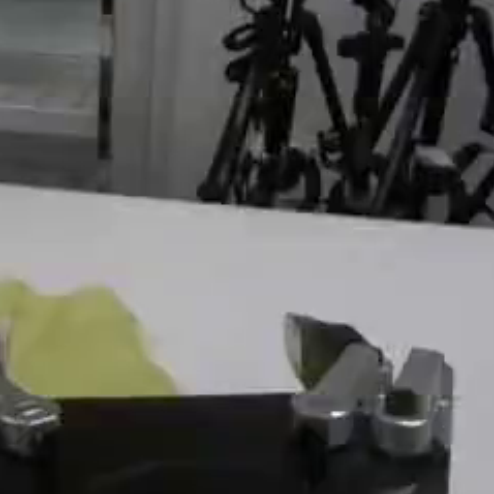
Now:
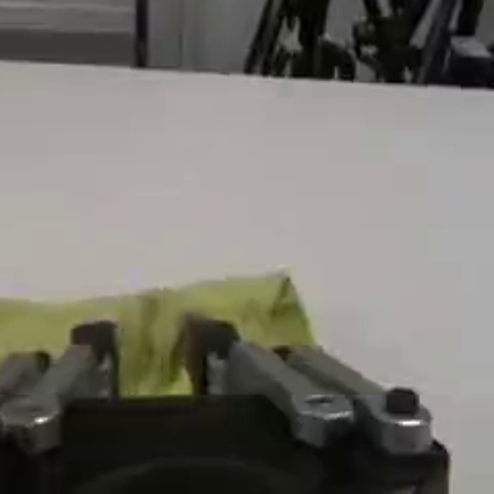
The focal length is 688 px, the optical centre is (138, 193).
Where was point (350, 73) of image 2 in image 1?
[315, 178]
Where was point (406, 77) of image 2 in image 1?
[371, 184]
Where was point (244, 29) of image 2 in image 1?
[211, 130]
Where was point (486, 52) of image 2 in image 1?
[449, 161]
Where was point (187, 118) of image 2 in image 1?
[140, 253]
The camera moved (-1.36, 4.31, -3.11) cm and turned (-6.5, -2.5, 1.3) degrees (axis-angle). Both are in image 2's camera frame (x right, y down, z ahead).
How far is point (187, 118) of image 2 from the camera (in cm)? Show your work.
In image 1: (140, 253)
Lens distortion: small
With the camera's turn undone = (140, 253) rotated by (6.5, 2.5, -1.3) degrees = (170, 174)
Disparity in y = 174 - 118 = 56 px
Pixels from centre = 174 - 193 = -19 px
Depth = (focal length · move down - pixels from centre · move ahead) / disparity = (688 · 4.31 - (-19) · (-3.11)) / 56 = (2965.28 - 59.09) / 56 = 2906.19 / 56 = 51.9 cm
